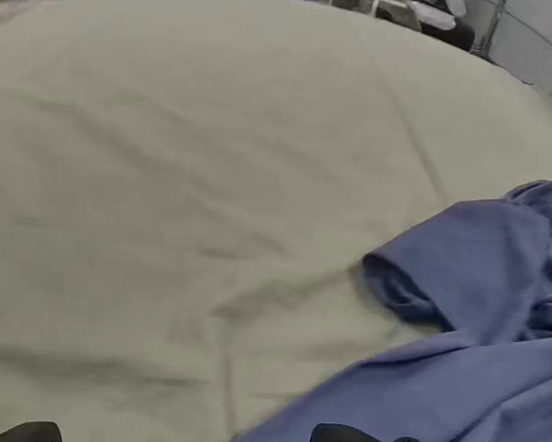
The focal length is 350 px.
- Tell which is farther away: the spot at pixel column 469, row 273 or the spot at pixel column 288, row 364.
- The spot at pixel column 469, row 273 lies farther out.
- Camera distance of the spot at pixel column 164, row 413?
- I'd estimate 13.8 centimetres.
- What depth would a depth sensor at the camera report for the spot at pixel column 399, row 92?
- 44.2 centimetres or so.
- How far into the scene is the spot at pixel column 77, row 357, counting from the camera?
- The spot at pixel column 77, row 357 sits about 14.4 centimetres away.
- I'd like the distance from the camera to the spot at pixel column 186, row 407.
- Depth: 14.3 centimetres.
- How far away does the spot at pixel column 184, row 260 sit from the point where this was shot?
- The spot at pixel column 184, row 260 sits about 19.9 centimetres away.
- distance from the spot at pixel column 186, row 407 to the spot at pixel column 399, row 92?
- It's about 44.6 centimetres.
